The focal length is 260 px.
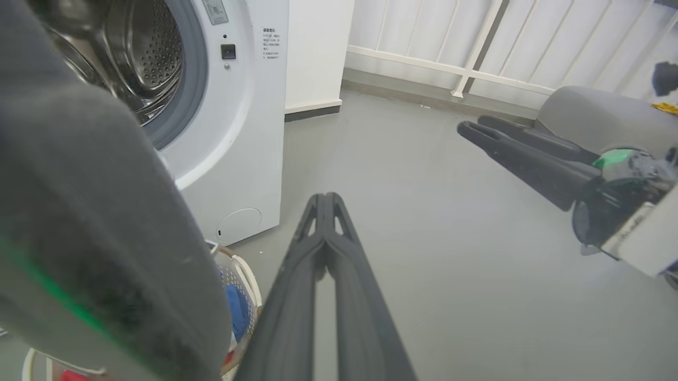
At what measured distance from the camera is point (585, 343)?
0.618m

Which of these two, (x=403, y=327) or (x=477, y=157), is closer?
(x=403, y=327)

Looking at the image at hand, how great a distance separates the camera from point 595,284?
2.512 ft

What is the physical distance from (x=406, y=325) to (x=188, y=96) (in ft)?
2.108

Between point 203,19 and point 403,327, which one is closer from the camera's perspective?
point 203,19

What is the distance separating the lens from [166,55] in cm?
67.0

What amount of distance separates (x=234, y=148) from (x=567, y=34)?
78.95 inches

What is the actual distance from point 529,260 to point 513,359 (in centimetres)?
35.3

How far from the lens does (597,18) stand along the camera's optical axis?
136.4 cm

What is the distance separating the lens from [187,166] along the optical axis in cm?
47.5

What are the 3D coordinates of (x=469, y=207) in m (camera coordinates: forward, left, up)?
(0.967, -0.494, -0.089)

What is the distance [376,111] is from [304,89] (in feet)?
1.605

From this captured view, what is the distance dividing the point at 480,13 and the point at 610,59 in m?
0.827

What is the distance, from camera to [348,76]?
5.795 feet

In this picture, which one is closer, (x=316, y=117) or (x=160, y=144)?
(x=160, y=144)

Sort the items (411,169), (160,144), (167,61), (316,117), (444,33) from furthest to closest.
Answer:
(444,33), (316,117), (411,169), (167,61), (160,144)

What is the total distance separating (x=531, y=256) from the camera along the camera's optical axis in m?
0.819

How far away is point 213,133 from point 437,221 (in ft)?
2.415

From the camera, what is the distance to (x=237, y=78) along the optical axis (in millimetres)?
436

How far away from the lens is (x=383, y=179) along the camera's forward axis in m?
1.020

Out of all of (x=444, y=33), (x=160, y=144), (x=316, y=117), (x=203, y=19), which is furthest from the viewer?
(x=444, y=33)

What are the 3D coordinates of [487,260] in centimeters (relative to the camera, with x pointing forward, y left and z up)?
(78.3, -45.9, -23.4)

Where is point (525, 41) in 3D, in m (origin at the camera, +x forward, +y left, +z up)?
(1.545, -1.164, 0.876)
